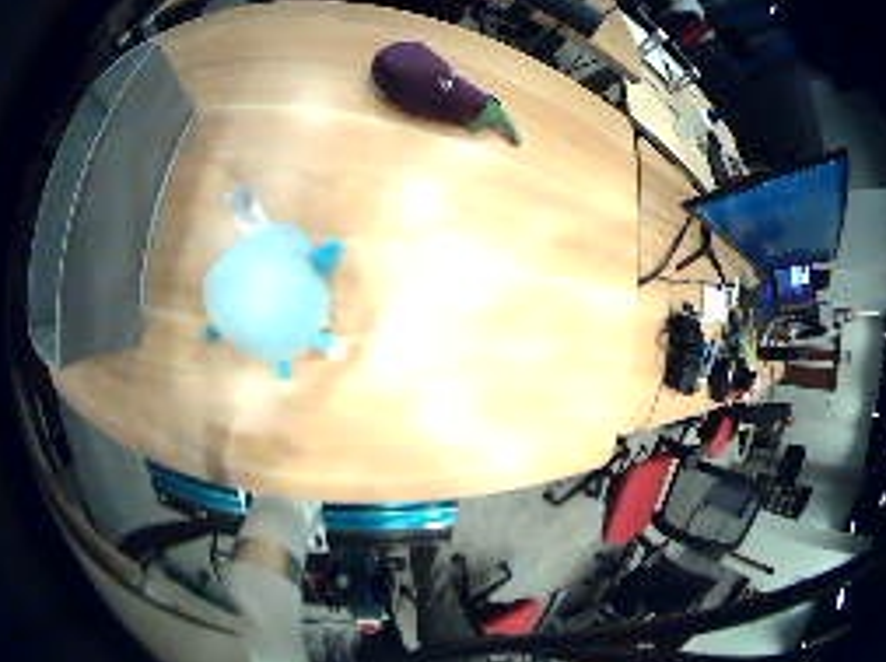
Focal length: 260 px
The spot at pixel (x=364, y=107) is 0 in above the work surface.
